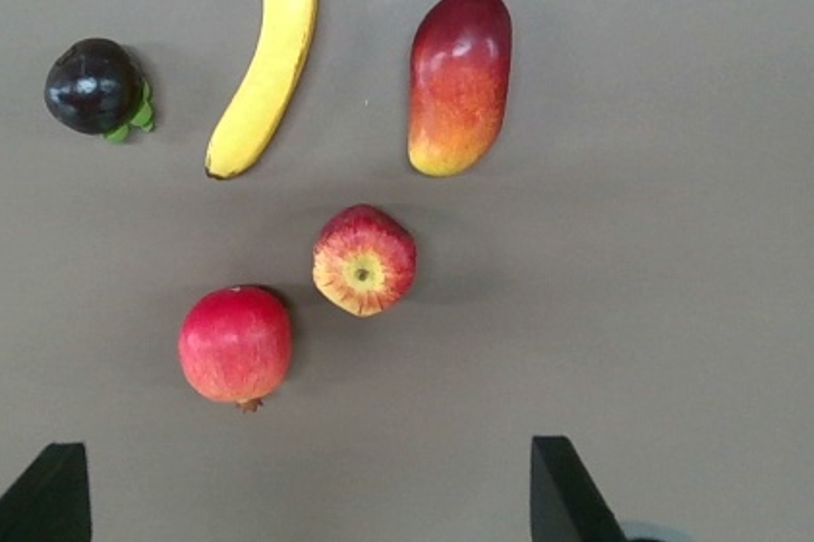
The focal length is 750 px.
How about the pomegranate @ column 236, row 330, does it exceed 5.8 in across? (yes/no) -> no
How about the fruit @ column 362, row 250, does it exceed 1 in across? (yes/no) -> yes
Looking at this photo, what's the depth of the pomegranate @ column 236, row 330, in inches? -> 19.1 in
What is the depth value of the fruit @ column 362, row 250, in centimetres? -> 47.8 cm
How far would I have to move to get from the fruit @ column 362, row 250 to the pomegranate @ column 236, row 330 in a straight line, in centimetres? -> 9.7 cm
